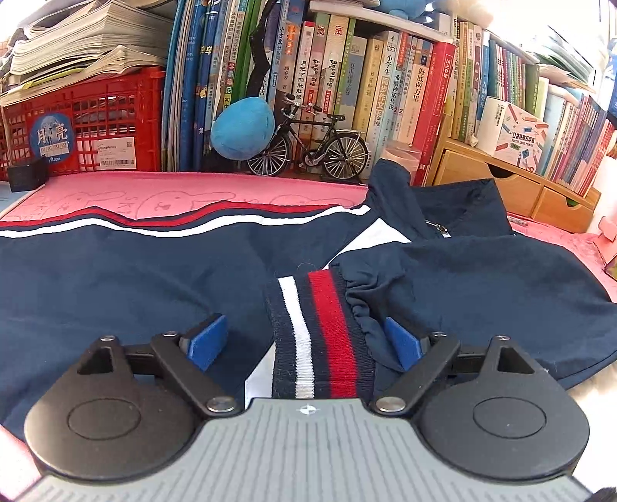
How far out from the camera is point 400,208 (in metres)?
0.257

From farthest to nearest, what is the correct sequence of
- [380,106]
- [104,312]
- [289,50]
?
1. [380,106]
2. [289,50]
3. [104,312]

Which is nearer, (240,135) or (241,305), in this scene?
(241,305)

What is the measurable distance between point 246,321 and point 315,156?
266 mm

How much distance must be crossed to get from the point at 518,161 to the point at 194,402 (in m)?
0.507

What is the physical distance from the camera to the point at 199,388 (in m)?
0.066

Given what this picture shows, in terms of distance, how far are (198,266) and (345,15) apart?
13.09 inches

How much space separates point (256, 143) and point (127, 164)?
0.167 m

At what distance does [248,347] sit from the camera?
140 mm

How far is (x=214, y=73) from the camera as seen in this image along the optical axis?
0.896 ft

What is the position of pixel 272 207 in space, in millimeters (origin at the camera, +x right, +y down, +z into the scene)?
(-30, -37, 251)

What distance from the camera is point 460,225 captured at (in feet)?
0.950

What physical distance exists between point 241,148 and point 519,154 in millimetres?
416

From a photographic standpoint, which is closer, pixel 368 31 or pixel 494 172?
pixel 368 31

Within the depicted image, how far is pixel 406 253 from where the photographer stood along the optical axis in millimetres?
206

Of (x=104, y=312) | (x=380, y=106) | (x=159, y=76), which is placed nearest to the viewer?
(x=104, y=312)

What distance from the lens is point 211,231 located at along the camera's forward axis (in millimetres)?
212

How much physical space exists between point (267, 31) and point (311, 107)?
0.115 metres

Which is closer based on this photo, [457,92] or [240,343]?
[240,343]

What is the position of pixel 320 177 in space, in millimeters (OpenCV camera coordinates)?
(18, -95, 372)

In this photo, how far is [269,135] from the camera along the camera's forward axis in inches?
12.16

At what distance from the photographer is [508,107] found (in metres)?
0.311

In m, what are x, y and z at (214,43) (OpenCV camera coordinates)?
(-0.103, -0.231, 0.250)
